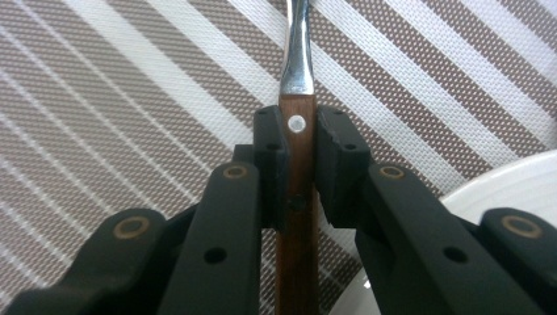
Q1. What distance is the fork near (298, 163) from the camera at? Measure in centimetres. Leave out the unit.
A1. 10.0

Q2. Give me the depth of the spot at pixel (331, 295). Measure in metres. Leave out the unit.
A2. 0.113

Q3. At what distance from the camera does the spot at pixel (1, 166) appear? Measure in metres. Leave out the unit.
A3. 0.109

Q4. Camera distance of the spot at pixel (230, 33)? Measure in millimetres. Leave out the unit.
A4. 116

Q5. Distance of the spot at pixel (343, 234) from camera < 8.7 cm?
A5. no

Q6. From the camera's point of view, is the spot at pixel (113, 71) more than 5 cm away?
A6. yes

